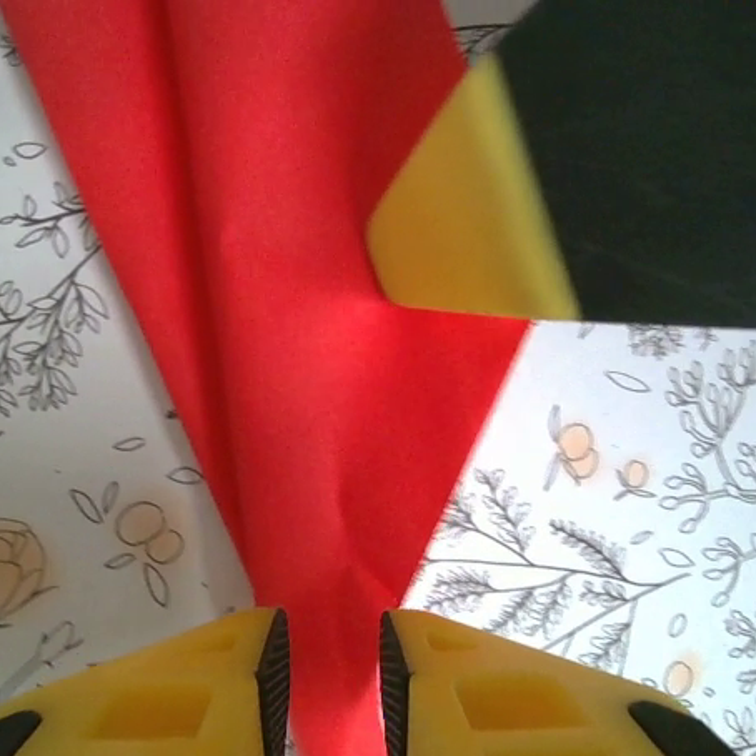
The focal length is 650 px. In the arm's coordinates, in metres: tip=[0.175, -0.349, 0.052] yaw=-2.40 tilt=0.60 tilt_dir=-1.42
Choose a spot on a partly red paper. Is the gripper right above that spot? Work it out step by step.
Partly red paper: pixel (237, 134)
Going straight down, the gripper lands at: (272, 586)
Offset right in the picture ≈ -0.007 m
Offset up in the picture ≈ 0.085 m
Picture right, in the arm's axes = (cos(yaw), sin(yaw)) = (cos(-2.40), sin(-2.40)) = (-0.737, -0.675)
Picture up, in the arm's axes = (-sin(yaw), cos(yaw)) = (0.675, -0.737)
Move = offset right · picture right + offset up · picture up = -0.007 · (-0.737, -0.675) + 0.085 · (0.675, -0.737) = (0.063, -0.058) m
Goal = tip + move = (0.175, -0.349) + (0.063, -0.058) = (0.238, -0.407) m
Length of the move = √(0.063² + (-0.058)²) = 0.086 m
Lined up (within 0.02 m)? 0.086 ≥ 0.02, so no
